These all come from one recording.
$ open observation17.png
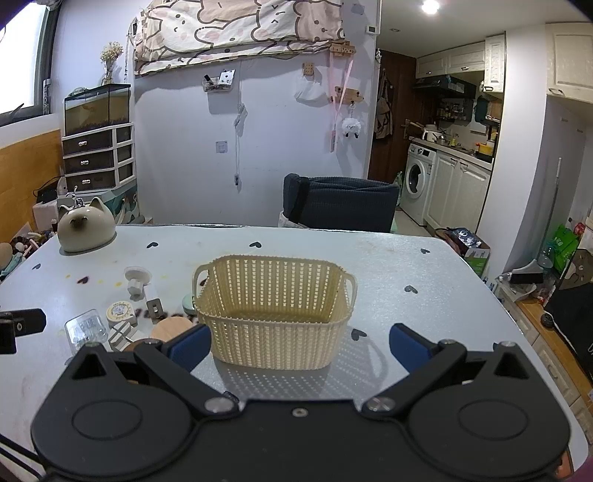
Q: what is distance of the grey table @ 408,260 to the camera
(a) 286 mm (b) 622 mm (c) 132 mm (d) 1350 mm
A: (b) 622 mm
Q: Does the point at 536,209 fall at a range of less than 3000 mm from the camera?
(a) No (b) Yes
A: (b) Yes
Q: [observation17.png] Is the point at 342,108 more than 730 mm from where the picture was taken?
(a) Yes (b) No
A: (a) Yes
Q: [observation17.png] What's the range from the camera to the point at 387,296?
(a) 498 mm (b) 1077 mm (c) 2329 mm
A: (a) 498 mm
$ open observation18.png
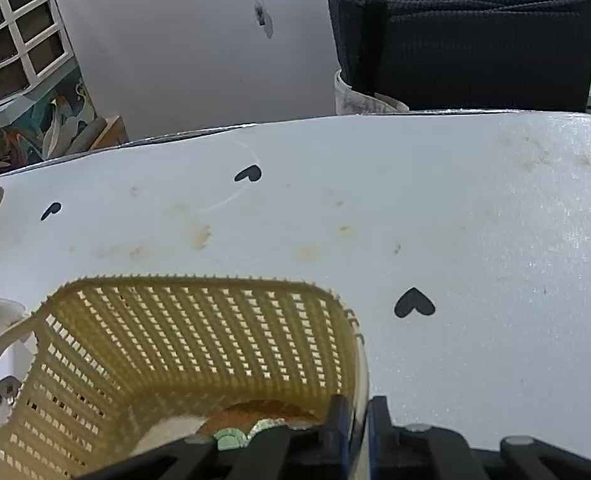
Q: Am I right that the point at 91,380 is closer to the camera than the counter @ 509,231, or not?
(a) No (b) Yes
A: (b) Yes
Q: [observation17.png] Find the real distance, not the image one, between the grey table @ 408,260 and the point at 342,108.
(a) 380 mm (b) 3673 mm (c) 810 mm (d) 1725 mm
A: (c) 810 mm
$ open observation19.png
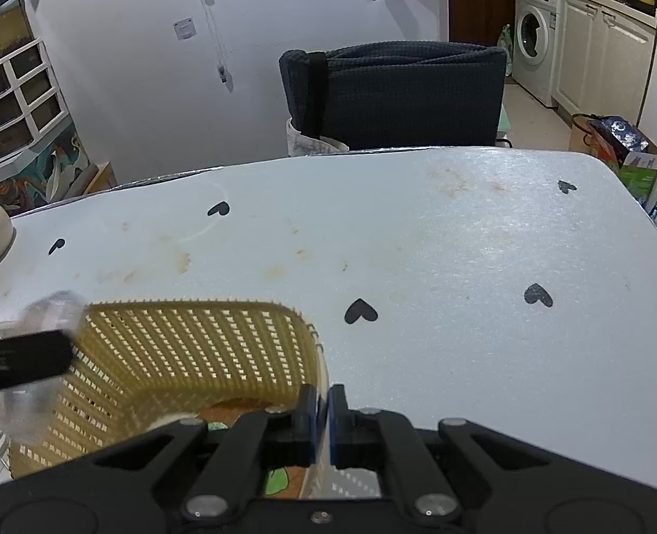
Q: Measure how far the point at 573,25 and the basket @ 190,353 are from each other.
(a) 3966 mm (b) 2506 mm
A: (b) 2506 mm
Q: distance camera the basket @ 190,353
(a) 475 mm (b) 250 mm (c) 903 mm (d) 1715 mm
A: (b) 250 mm
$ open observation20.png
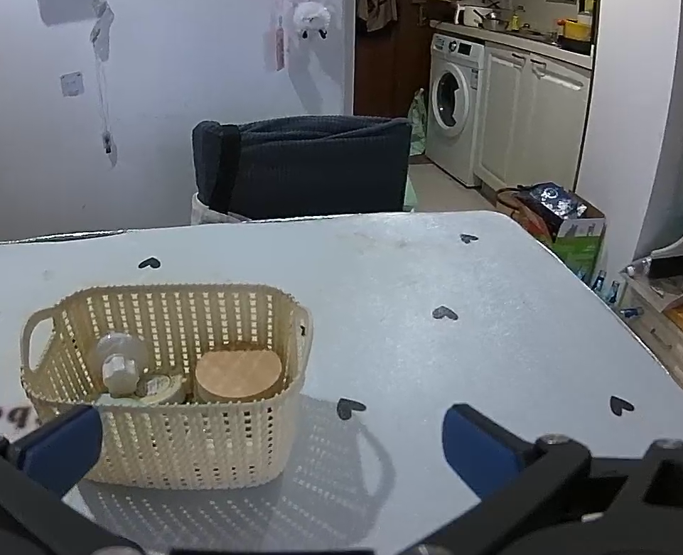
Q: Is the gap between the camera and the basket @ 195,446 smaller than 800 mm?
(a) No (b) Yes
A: (b) Yes
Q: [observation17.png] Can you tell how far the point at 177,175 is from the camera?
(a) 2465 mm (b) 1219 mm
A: (b) 1219 mm
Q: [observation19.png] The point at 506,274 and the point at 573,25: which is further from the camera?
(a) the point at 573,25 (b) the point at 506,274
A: (a) the point at 573,25
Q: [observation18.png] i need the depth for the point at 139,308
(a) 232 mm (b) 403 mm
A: (a) 232 mm
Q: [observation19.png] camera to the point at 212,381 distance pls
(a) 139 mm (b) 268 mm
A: (b) 268 mm
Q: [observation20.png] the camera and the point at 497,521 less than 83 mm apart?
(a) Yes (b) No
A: (a) Yes
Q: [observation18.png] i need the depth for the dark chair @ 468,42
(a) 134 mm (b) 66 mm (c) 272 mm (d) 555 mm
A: (d) 555 mm
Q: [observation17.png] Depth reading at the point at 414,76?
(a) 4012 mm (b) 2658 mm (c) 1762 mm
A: (b) 2658 mm
